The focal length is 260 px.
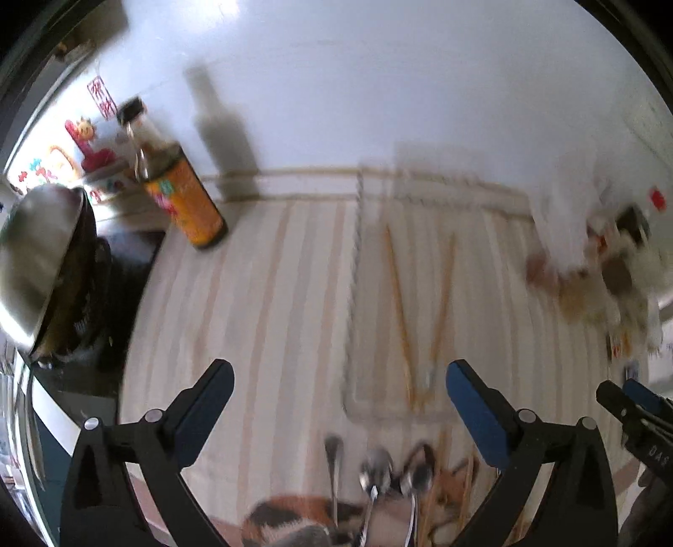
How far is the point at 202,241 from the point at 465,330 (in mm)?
364

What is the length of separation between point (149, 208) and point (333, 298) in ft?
1.28

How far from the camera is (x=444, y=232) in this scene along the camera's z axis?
1.132 feet

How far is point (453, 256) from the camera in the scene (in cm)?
33.1

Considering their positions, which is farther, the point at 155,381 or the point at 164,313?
the point at 164,313

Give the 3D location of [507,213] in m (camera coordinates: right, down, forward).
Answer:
(0.274, -0.118, 0.346)

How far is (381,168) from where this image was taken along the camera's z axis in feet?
1.04

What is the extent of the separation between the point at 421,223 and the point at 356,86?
210 mm

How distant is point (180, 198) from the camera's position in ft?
0.78

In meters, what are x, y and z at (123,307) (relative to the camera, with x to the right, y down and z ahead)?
(-0.338, 0.035, 0.298)

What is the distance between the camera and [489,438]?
62 mm

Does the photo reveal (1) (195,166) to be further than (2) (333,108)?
Yes

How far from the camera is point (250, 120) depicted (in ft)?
0.84

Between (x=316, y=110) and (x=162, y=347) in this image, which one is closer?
(x=316, y=110)

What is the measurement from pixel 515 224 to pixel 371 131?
28.5 centimetres

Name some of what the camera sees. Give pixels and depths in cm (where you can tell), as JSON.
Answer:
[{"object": "pale striped tablecloth", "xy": [269, 303], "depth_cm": 30.7}, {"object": "clear rectangular tray", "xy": [358, 269]}]

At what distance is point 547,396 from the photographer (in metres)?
0.25

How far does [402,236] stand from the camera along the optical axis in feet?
1.12
